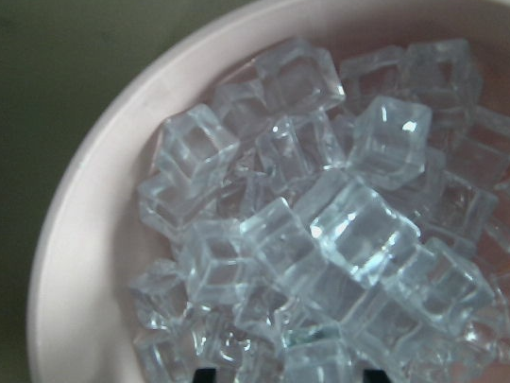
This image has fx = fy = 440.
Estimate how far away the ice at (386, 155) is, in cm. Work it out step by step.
Physical size ≈ 3.1 cm
Edges: (382, 187), (396, 99)
Apparent size = √((396 − 382)² + (187 − 99)²) = 89 px
Distance = focal length × physical size ÷ apparent size = 440 × 3.1 ÷ 89 = 15.3 cm
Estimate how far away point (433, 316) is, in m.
0.155
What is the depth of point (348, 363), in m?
0.143
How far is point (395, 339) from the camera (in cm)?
15.8
